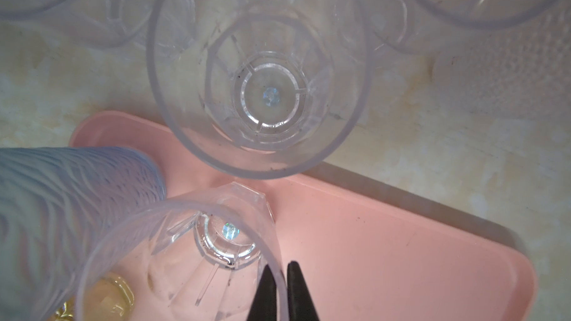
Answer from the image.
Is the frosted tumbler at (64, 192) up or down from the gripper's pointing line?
up
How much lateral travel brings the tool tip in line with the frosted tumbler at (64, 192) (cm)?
9.1 left
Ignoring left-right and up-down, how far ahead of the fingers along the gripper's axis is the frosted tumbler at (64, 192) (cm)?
1.1
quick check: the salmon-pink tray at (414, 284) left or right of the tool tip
right
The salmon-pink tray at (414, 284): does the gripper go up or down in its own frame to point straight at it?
down
